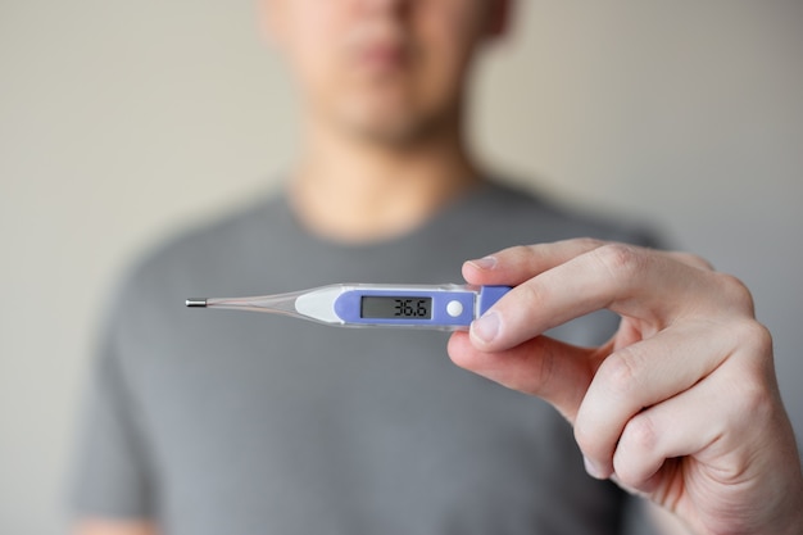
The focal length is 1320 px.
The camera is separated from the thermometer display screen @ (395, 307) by 46.8 cm.
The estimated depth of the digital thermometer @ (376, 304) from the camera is 46.9 cm.
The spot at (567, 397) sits 48.8 cm from the camera.
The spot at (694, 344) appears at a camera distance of 44.9 cm.
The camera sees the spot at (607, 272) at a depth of 45.0 cm.
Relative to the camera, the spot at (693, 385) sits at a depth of 45.3 cm.
